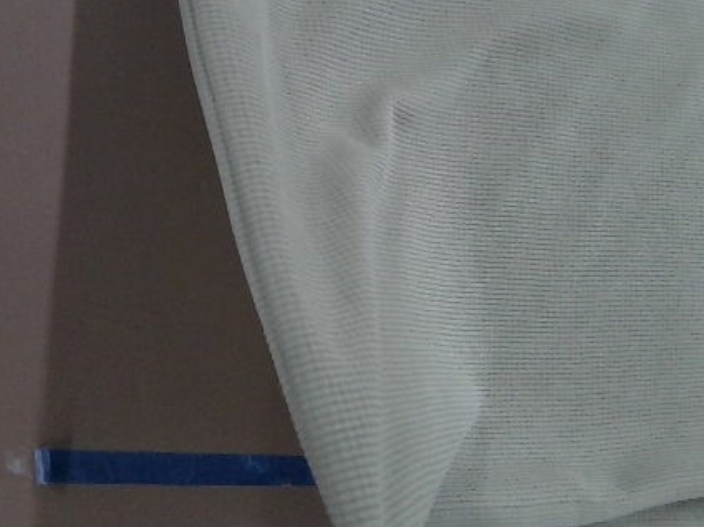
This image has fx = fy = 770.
Measured point to point, the surface at (549, 517) and the surface at (199, 322) are 14.4cm apart.
The surface at (477, 133) sits 28.3cm from the camera.
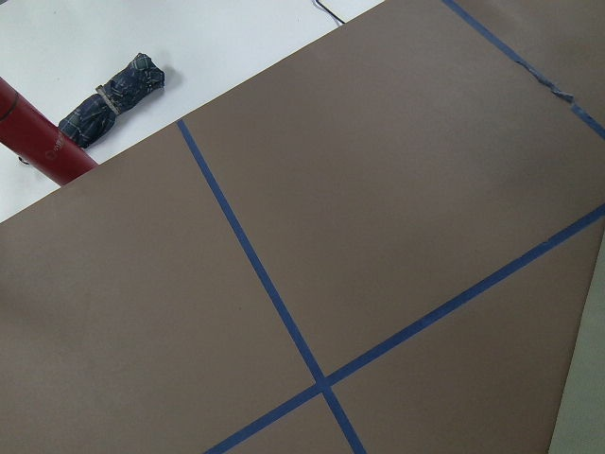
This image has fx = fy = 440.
Measured point to point, the surface at (175, 123) and the surface at (279, 418) are 40.5cm apart.
The surface at (338, 218) sits 50.2cm from the camera.
